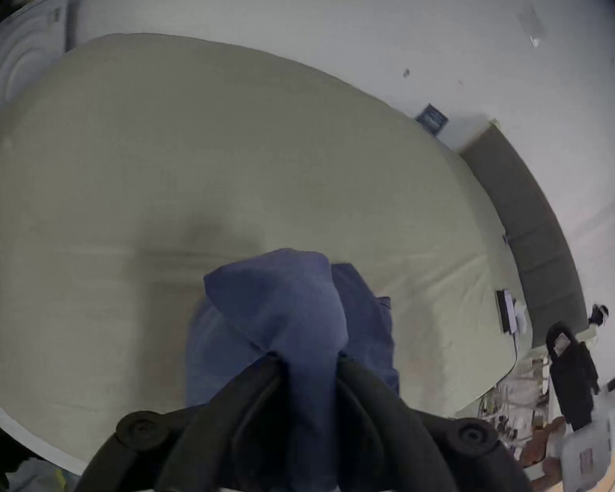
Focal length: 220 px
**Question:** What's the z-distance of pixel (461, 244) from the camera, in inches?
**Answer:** About 21.1in.

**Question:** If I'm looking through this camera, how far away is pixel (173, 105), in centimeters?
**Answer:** About 32.7cm.

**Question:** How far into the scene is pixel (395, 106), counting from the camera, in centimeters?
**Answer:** About 92.2cm.

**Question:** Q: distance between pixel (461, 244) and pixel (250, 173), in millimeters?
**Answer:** About 578mm.

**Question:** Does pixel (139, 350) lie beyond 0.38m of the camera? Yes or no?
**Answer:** No.

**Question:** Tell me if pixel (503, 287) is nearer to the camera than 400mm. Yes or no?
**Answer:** No.

